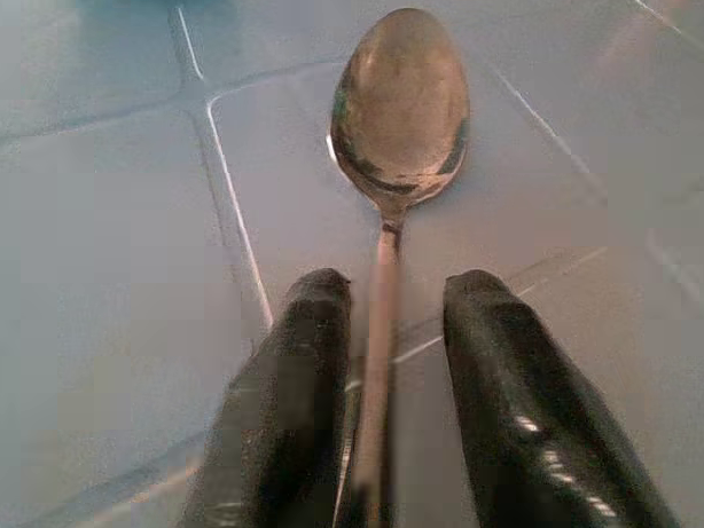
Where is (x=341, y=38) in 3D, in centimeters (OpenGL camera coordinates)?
(-0.4, 8.3, -16.9)

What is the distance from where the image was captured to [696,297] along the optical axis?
120mm

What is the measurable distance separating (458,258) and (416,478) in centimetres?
5.5

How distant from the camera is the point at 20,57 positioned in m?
0.149

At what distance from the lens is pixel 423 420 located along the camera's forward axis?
9.2cm

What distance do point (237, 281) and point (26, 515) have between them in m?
0.057

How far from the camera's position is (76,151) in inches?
5.04

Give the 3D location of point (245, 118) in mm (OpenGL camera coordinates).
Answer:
(-32, 44, -140)

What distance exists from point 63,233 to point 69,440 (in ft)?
0.168

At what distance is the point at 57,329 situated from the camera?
0.099 m

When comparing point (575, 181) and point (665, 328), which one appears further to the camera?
point (575, 181)

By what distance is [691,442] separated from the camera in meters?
0.098

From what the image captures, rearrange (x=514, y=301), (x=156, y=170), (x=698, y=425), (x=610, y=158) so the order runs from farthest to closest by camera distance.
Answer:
(x=610, y=158), (x=156, y=170), (x=698, y=425), (x=514, y=301)

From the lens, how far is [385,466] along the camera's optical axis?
3.44 inches

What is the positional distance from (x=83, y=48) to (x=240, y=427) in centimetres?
15.2

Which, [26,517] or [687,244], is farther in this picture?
[687,244]

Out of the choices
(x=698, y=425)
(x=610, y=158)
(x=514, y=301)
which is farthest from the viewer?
(x=610, y=158)

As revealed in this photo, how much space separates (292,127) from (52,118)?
0.070 meters

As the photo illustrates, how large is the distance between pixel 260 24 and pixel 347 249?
0.107 metres

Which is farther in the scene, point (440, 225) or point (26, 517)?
point (440, 225)

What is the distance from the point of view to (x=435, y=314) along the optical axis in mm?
109

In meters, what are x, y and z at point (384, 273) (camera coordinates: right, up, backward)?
(0.008, -0.002, -0.113)

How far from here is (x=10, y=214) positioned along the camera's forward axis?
115 millimetres
